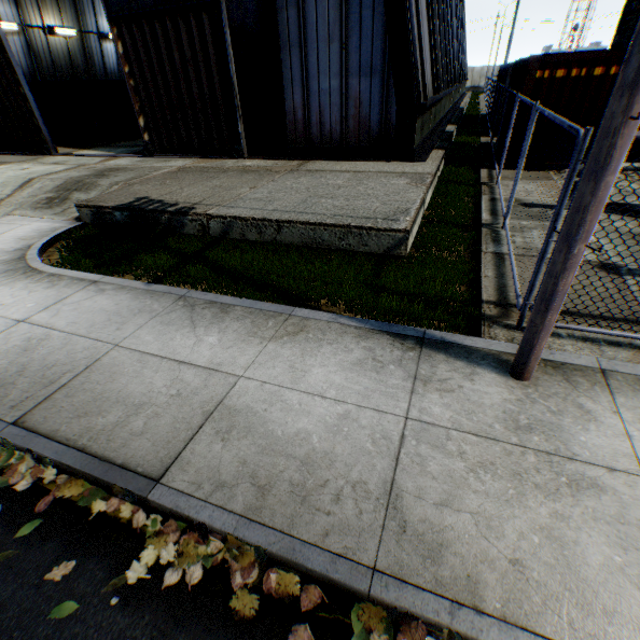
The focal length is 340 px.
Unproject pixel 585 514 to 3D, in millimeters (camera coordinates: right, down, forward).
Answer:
(1934, 1421, 2512)

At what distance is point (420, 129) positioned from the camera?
37.4 ft

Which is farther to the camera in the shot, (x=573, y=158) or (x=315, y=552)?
(x=573, y=158)

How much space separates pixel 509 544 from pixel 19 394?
4.90 m

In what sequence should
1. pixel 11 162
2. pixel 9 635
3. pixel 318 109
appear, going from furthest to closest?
pixel 11 162
pixel 318 109
pixel 9 635

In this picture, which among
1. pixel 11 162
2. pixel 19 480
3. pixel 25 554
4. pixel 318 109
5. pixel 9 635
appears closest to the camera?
pixel 9 635

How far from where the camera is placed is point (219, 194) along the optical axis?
8.70m

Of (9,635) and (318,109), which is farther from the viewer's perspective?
(318,109)

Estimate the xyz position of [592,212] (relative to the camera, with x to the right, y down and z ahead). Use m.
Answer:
(2.05, -0.81, 2.65)

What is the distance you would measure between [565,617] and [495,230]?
670cm

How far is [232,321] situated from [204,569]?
9.74 ft

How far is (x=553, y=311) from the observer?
3.15 meters

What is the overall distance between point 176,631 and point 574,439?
343 cm

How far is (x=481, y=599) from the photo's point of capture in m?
2.12

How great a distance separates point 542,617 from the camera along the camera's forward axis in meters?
2.03

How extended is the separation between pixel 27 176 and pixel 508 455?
16.2 meters

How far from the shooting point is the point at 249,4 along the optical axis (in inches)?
411

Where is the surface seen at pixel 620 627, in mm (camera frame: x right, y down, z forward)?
(1738, 1786, 1987)

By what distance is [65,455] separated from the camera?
10.2 ft

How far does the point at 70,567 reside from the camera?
2498 mm

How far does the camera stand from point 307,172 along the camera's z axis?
33.9 feet

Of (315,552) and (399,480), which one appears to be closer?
(315,552)

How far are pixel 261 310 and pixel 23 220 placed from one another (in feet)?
29.0
